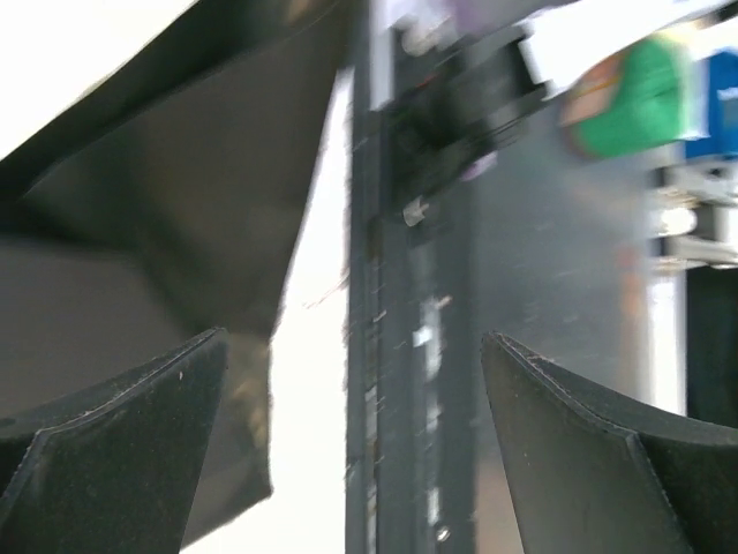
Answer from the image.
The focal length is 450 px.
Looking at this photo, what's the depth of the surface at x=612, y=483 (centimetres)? 7.0 centimetres
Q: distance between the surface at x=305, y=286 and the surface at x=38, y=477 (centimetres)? 33.0 centimetres
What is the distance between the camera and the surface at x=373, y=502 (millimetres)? 427 millimetres
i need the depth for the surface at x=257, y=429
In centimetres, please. 36.9 centimetres
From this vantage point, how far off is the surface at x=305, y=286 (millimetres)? 395 millimetres
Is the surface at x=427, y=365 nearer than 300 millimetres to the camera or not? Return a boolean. false
